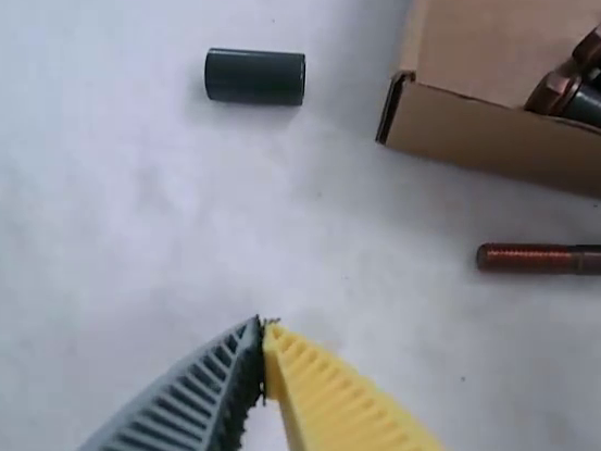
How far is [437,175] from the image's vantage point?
0.553ft

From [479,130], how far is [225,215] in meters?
0.09

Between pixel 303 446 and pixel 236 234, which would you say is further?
pixel 236 234

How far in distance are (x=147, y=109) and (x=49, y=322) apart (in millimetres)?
80

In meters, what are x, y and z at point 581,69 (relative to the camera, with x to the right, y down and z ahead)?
(0.103, -0.057, 0.183)

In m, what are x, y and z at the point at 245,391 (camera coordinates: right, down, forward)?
(-0.012, 0.036, 0.107)

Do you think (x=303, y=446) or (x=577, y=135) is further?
(x=577, y=135)

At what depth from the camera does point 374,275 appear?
158mm

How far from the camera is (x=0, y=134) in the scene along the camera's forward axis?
17.6 centimetres

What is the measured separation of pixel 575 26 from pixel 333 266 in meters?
0.14

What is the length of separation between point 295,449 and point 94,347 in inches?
3.36

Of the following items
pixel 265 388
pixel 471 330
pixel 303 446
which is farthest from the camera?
pixel 471 330

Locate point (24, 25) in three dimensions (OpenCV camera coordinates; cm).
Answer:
(-10.7, -7.8, 19.1)

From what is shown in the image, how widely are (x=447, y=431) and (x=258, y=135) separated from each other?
4.40 inches

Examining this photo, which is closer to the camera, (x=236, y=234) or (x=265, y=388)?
(x=265, y=388)

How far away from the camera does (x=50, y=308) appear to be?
156mm

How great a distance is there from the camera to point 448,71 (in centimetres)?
18.9

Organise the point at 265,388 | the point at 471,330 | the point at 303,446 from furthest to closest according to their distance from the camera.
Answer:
the point at 471,330
the point at 265,388
the point at 303,446

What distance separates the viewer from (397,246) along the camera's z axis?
0.16m

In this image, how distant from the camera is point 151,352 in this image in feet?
0.49

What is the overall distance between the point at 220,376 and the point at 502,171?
0.386 feet

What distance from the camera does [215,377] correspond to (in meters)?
0.10

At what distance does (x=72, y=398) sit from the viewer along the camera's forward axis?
0.15m
